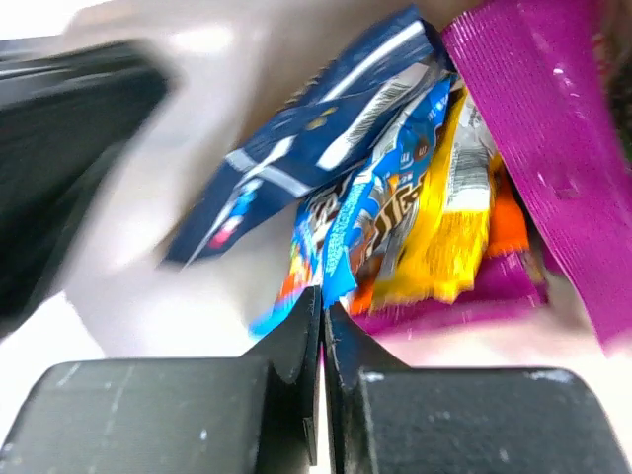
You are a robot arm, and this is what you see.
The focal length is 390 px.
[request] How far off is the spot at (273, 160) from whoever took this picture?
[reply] 15.3 centimeters, roughly.
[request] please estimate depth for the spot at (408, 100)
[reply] 14.8 centimeters from the camera.
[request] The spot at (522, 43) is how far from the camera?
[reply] Around 12.5 centimeters.
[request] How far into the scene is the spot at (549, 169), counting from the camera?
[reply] It's about 13.6 centimeters away.
